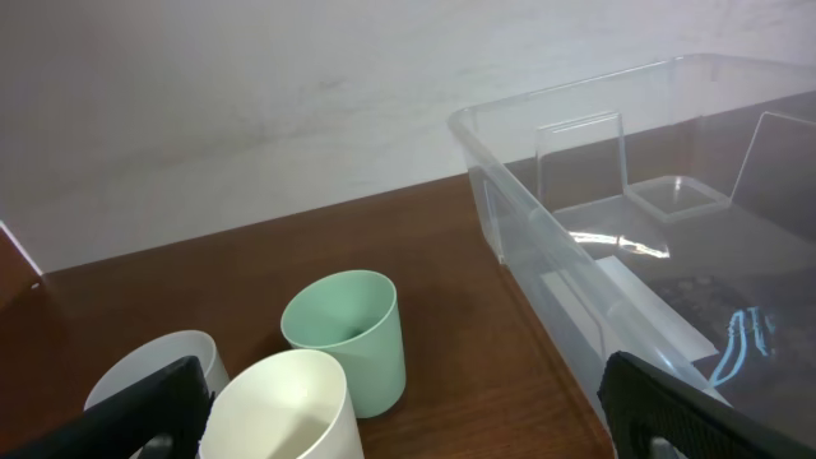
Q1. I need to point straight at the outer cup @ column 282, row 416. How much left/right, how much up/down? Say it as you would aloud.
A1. Left: eight centimetres, down: fourteen centimetres.

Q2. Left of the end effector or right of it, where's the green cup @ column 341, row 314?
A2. Left.

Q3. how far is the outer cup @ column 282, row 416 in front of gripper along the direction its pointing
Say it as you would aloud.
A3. Eleven centimetres.

